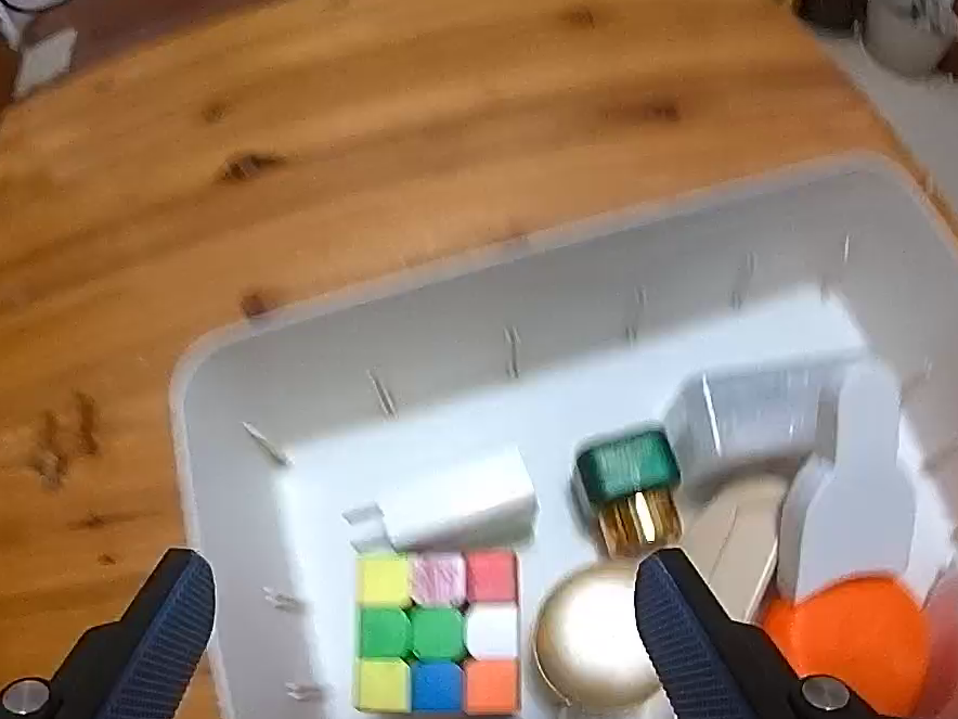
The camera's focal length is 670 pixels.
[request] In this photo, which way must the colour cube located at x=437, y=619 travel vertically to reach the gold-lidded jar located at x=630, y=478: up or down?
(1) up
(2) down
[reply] (1)
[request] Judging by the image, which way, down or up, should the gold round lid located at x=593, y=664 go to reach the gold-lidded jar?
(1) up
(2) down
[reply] (1)
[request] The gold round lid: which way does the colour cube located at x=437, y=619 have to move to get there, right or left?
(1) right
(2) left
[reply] (1)
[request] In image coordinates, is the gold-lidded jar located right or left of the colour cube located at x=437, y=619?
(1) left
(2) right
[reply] (2)
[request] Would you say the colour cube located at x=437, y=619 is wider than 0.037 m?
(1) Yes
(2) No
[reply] (1)
